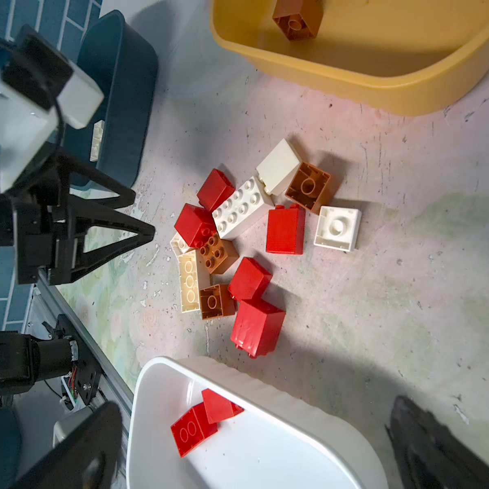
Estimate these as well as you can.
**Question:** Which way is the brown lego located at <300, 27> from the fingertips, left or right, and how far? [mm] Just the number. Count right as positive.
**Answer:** +47

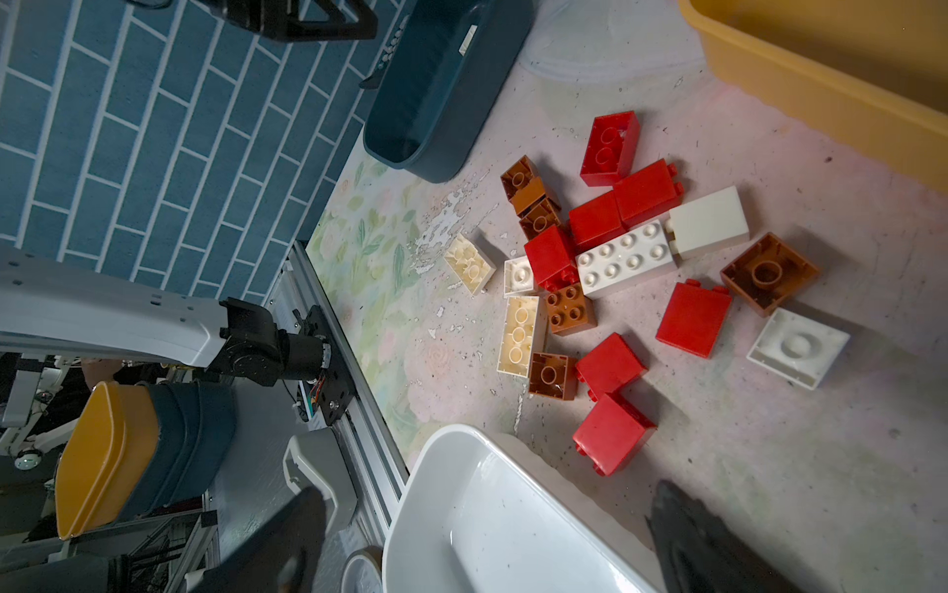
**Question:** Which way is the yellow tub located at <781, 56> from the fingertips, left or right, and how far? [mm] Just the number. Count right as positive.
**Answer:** +151

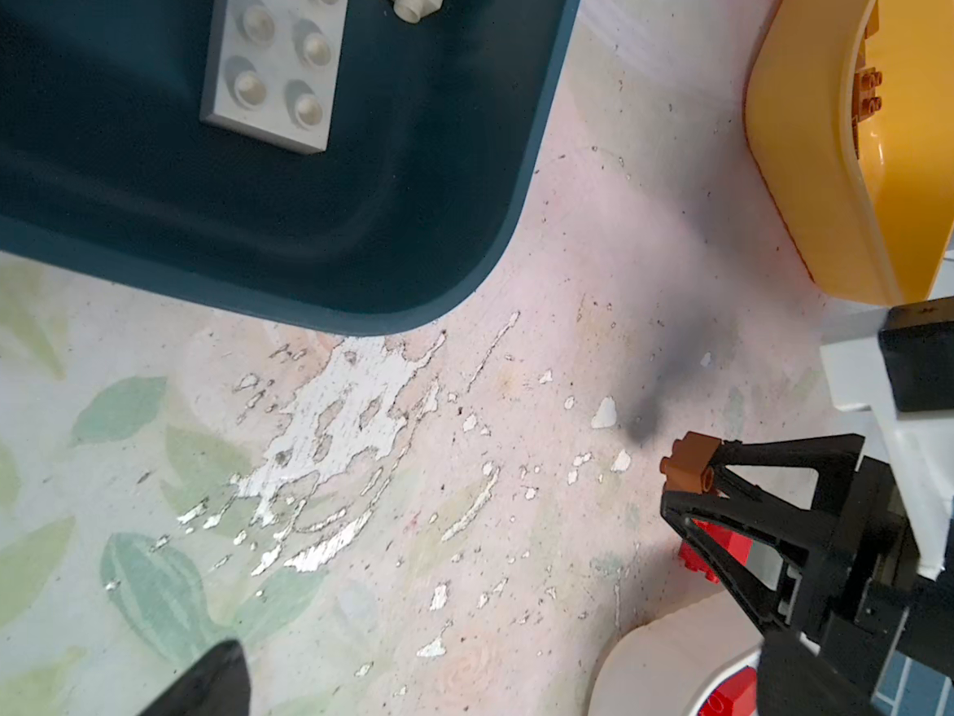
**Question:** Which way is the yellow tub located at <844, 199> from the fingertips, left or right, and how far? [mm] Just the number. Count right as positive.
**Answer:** +204

